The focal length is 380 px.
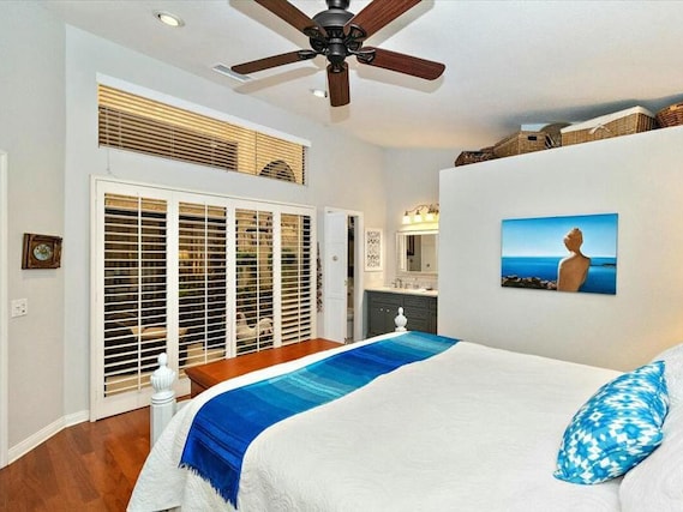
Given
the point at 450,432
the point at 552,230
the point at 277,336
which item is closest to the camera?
the point at 450,432

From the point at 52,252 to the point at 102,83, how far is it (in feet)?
4.77

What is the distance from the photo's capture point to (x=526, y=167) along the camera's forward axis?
3.59m

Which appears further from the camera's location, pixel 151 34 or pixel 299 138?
pixel 299 138

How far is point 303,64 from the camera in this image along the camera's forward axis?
315cm

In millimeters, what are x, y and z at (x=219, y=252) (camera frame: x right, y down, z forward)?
(-1252, -37, 3864)

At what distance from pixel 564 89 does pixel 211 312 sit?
12.4 ft

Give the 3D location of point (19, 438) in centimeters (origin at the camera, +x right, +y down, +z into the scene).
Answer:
(-217, 123, 256)

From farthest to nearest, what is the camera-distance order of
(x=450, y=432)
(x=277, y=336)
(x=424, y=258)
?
1. (x=424, y=258)
2. (x=277, y=336)
3. (x=450, y=432)

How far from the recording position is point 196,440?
1505 millimetres

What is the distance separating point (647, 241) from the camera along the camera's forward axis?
2.92 m

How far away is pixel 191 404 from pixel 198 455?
0.78 ft

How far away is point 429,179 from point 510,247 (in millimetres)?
2179

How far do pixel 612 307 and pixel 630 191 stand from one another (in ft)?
3.14

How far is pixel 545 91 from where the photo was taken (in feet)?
10.5

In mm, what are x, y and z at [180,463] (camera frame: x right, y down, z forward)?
(-651, 842, 1531)

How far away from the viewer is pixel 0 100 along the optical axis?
95.4 inches

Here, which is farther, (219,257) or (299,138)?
(299,138)

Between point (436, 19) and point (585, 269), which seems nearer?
point (436, 19)

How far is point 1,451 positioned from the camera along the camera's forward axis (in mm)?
2409

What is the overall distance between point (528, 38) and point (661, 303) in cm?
221

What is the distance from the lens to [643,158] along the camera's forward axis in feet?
9.61

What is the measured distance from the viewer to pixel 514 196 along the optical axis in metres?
3.68
